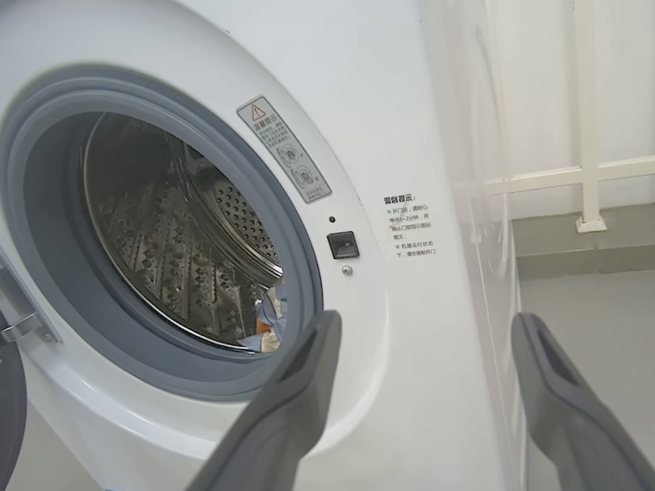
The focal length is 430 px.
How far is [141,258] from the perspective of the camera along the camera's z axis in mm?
639

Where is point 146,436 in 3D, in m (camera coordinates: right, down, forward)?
(-0.213, 0.228, 0.546)

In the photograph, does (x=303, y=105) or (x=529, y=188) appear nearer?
(x=303, y=105)

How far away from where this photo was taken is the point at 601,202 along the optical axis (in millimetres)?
1004

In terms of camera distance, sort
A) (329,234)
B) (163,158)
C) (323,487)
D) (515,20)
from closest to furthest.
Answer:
1. (329,234)
2. (323,487)
3. (163,158)
4. (515,20)

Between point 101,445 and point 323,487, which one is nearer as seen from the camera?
point 323,487

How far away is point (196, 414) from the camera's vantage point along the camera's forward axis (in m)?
0.518

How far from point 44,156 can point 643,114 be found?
1.057 metres

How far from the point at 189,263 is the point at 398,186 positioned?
52.5cm

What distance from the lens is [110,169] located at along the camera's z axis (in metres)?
0.570

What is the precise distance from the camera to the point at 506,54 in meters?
0.896

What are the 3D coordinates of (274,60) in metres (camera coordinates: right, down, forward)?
(-0.032, -0.116, 0.278)

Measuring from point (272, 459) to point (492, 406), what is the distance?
1.053 feet

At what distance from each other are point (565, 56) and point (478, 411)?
849mm

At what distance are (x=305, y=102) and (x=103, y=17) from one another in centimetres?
16.3

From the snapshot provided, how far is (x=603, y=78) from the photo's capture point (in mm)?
842

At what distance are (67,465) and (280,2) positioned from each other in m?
1.049

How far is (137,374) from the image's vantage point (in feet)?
1.703

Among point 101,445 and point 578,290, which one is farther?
point 578,290

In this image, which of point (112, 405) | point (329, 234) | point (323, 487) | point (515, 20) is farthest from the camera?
point (515, 20)

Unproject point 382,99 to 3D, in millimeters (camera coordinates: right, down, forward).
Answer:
(34, -90, 262)

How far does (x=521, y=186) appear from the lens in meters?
0.977

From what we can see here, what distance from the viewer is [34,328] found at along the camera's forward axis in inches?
20.82
